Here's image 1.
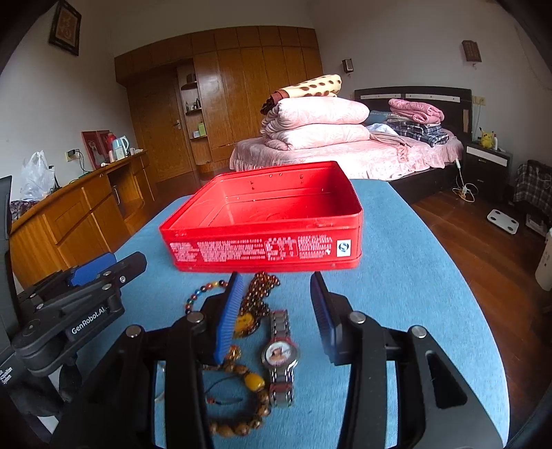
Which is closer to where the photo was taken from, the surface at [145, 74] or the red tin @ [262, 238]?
red tin @ [262, 238]

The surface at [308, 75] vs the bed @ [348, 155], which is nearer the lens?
bed @ [348, 155]

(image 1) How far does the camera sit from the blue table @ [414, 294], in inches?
6.9

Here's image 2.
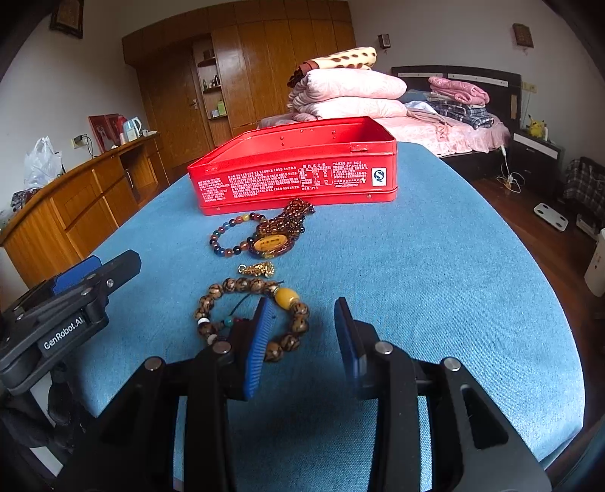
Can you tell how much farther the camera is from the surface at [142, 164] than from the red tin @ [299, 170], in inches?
51.3

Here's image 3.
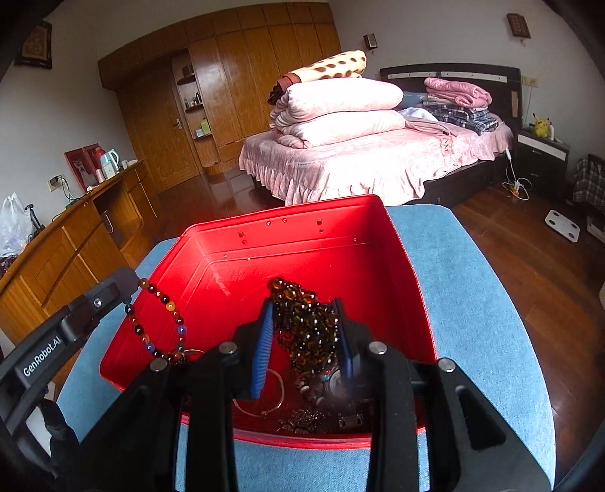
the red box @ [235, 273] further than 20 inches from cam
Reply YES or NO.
NO.

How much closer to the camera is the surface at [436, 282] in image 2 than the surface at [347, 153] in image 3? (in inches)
28.2

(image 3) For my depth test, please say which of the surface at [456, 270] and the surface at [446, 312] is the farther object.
surface at [456, 270]

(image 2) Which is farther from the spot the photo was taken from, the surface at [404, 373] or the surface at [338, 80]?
surface at [338, 80]

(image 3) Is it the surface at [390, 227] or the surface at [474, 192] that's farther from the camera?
surface at [474, 192]

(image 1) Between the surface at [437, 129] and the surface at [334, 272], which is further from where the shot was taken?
surface at [437, 129]

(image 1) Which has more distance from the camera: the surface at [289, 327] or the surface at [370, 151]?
surface at [370, 151]

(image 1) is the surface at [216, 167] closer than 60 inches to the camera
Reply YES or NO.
NO.

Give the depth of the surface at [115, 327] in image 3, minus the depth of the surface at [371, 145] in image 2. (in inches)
1.9

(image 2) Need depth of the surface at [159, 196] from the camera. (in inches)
16.4

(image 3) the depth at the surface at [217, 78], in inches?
94.7

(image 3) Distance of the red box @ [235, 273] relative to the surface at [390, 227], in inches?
8.0

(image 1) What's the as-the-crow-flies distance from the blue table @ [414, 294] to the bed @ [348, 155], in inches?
39.0

